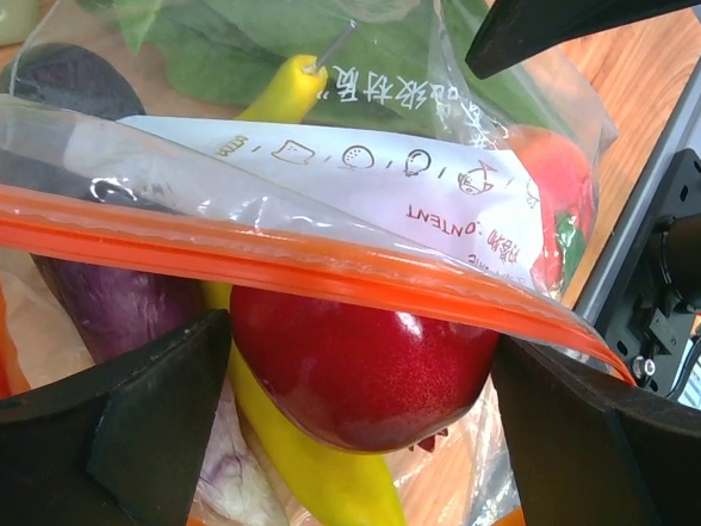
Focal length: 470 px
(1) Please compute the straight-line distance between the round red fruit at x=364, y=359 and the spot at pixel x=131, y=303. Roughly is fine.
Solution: Roughly 6 centimeters
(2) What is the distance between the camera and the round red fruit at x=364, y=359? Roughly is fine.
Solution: Roughly 11 centimeters
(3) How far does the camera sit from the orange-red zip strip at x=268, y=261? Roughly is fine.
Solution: Roughly 9 centimeters
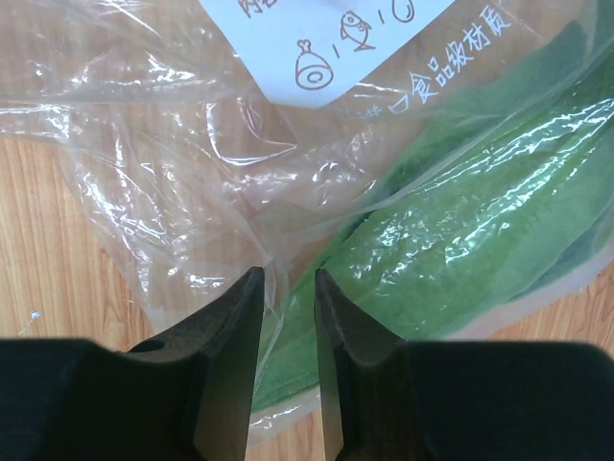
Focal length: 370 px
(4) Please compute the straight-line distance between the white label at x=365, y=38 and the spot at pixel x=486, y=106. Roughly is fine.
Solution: Roughly 11 centimeters
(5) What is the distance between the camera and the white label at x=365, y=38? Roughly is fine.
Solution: Roughly 10 centimeters
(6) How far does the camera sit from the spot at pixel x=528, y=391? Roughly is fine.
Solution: Roughly 3 centimeters
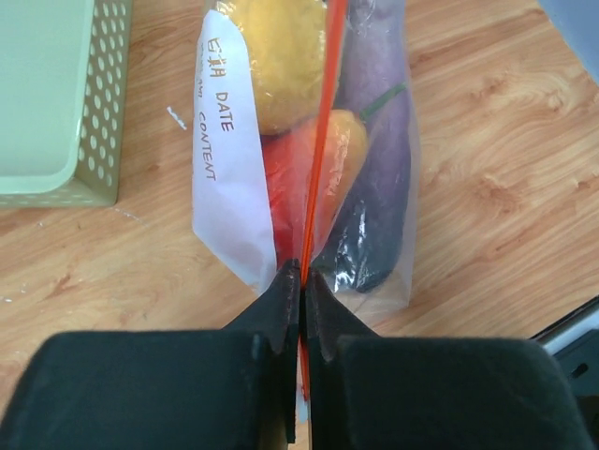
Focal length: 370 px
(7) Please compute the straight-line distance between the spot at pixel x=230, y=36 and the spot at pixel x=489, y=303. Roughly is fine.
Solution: Roughly 28 centimeters
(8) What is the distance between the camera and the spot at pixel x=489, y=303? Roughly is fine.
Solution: Roughly 30 centimeters
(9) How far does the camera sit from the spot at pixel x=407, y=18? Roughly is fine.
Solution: Roughly 35 centimeters
